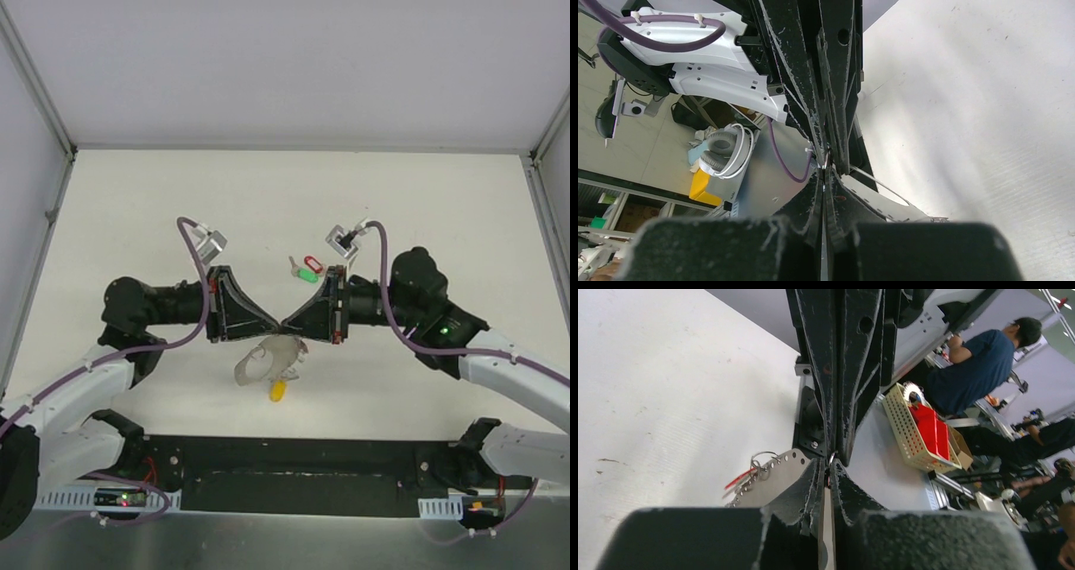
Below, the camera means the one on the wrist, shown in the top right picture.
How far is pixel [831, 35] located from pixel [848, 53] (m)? roughly 0.014 metres
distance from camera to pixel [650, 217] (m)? roughly 2.362 metres
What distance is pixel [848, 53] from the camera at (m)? roughly 0.149 metres
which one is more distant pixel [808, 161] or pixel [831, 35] pixel [808, 161]
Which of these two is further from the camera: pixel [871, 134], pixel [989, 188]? pixel [871, 134]
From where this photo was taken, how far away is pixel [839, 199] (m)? roughly 0.094 metres
